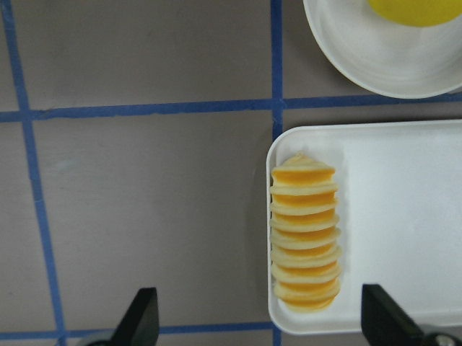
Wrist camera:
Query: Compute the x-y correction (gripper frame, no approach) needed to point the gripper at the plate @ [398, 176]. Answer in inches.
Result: Right 6.0 in, up 1.4 in
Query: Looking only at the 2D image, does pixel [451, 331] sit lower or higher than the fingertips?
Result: Lower
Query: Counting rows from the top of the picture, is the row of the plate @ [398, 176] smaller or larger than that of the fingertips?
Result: Smaller
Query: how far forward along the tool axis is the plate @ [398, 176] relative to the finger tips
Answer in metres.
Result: 0.177 m
